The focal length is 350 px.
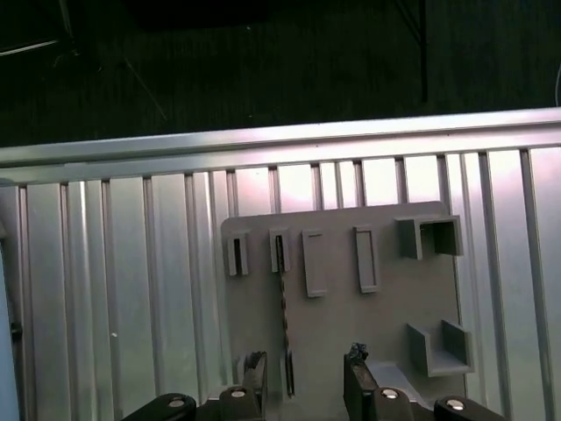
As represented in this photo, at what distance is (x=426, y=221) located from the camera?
279mm

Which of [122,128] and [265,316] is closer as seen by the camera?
[265,316]

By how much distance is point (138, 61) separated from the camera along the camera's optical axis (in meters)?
1.128

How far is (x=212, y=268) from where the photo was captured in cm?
32.1

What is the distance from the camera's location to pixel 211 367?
0.319m

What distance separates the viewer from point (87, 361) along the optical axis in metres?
0.319

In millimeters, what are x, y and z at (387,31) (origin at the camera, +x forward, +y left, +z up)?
(1133, -351, 603)

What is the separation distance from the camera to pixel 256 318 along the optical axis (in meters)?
0.314

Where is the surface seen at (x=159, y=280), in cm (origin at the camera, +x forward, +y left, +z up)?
(32.1, 11.2, -6.1)

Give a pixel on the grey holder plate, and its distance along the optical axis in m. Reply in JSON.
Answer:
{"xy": [386, 308], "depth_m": 0.313}

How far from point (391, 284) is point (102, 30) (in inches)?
49.54

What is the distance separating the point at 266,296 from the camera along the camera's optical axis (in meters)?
0.314

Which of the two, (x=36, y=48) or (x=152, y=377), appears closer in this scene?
(x=152, y=377)

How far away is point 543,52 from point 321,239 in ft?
4.237

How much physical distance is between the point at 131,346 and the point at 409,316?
0.845 feet

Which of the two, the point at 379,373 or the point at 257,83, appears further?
the point at 257,83

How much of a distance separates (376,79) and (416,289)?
97.1 centimetres

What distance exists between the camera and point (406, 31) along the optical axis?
113.3 cm
